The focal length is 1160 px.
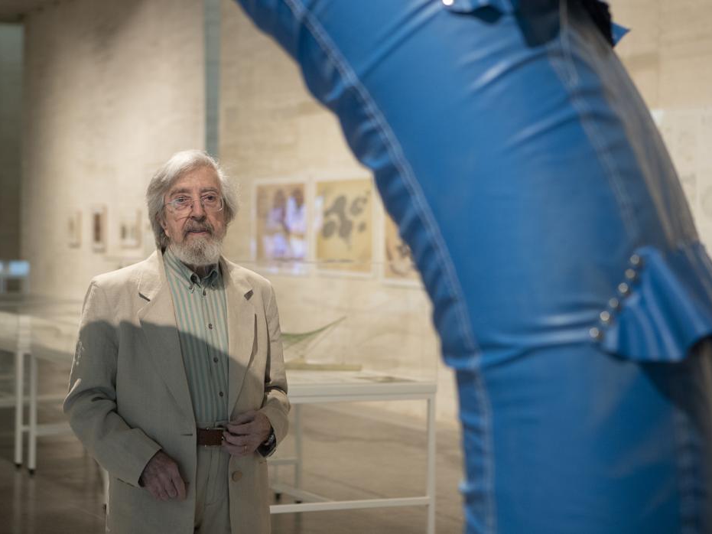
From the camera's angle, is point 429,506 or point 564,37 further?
point 429,506

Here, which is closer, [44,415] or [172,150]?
[44,415]

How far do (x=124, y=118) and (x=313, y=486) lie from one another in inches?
459

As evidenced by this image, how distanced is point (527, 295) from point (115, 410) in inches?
77.8

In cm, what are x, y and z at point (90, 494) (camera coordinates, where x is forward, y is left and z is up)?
(799, 184, -158)

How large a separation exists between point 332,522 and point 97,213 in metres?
13.4

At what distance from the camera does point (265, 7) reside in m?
1.71

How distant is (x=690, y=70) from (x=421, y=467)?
3.53 metres

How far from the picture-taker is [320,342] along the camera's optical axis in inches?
270

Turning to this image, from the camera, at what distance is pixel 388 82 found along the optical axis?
1.61 m

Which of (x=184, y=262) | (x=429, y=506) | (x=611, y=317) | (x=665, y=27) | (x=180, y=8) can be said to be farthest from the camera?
(x=180, y=8)

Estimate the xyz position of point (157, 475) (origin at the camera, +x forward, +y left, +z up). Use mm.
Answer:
(3106, 533, -561)

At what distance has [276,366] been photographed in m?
3.56

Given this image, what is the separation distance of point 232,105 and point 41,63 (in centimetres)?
941

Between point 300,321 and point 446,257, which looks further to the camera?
point 300,321

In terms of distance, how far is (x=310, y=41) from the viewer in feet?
5.49

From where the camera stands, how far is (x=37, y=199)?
22806 mm

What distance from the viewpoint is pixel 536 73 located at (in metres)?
1.56

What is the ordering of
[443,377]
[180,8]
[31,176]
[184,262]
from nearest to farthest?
1. [184,262]
2. [443,377]
3. [180,8]
4. [31,176]

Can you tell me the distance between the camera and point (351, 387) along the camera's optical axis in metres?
6.58

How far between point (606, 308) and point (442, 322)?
0.77 feet

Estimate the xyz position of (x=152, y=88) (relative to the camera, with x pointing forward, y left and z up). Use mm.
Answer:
(17403, 3069, 2695)

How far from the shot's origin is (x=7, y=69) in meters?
34.4
